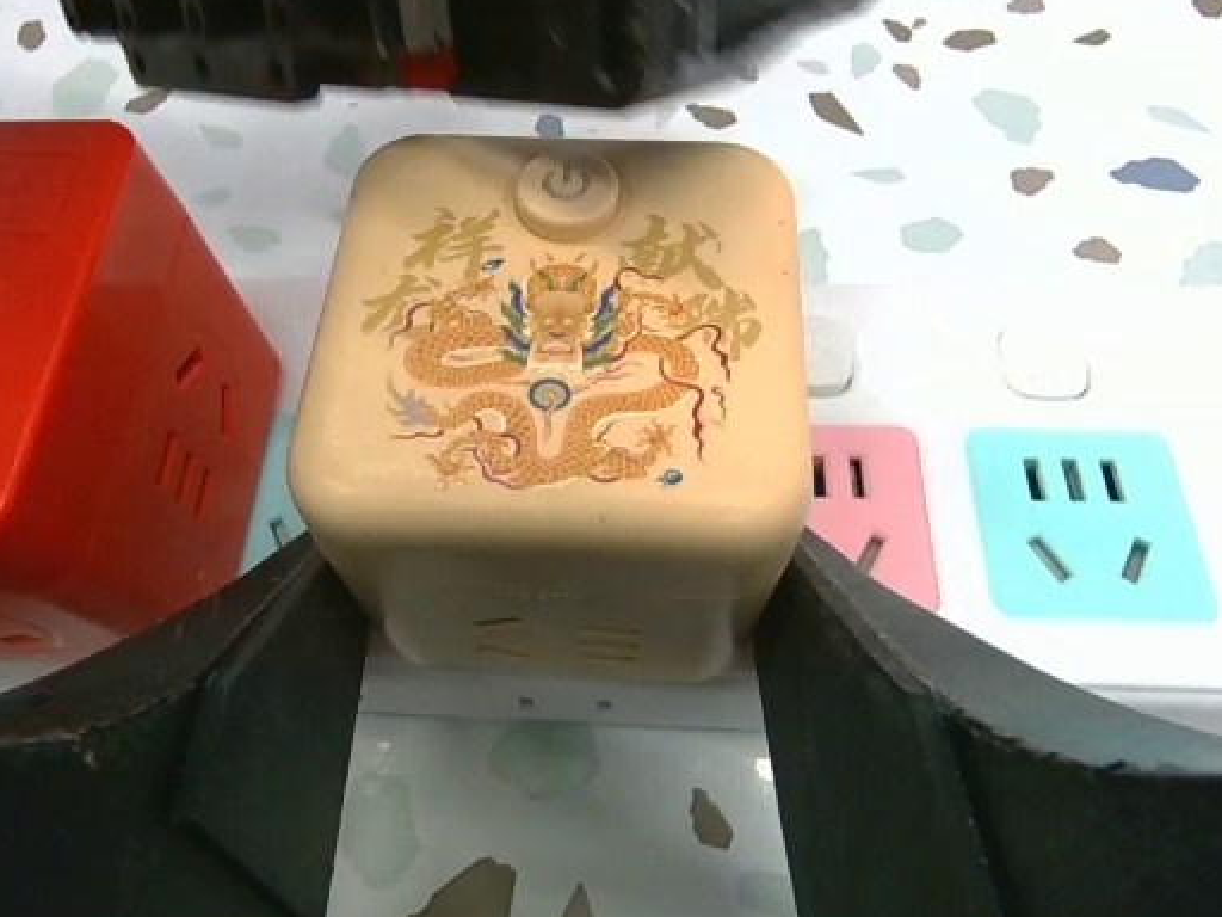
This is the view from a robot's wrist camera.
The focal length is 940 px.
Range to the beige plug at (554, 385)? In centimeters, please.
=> 9.8 centimeters
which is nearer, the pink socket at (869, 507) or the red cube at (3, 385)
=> the red cube
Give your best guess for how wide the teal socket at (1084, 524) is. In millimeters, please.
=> 40 millimeters
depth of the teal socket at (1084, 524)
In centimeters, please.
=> 17.3 centimeters
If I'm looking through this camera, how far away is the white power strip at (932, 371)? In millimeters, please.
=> 189 millimeters
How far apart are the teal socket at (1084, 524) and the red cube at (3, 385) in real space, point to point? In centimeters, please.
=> 17.4 centimeters
